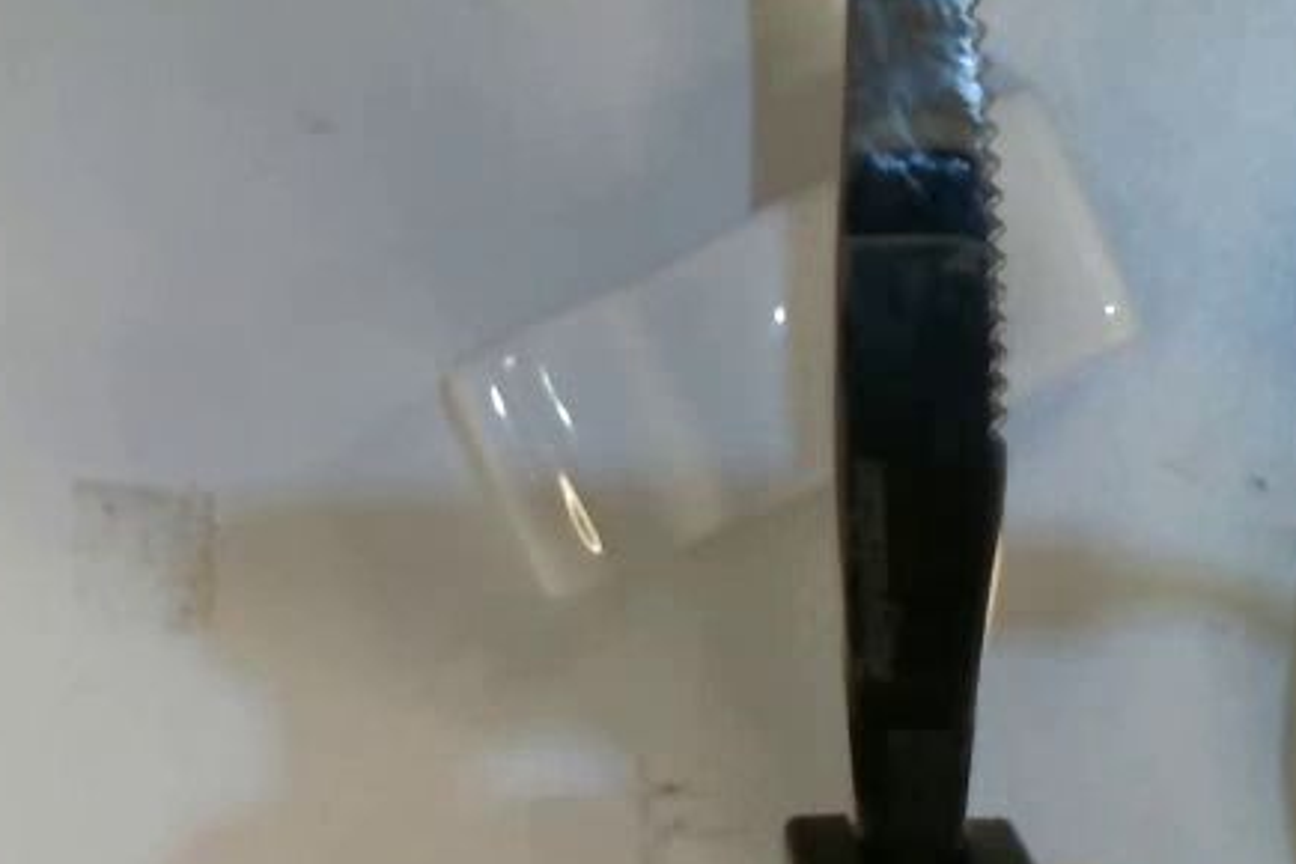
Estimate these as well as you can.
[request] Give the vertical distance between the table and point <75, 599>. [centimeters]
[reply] About 0.0 cm.
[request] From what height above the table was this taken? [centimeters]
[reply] About 21.9 cm.
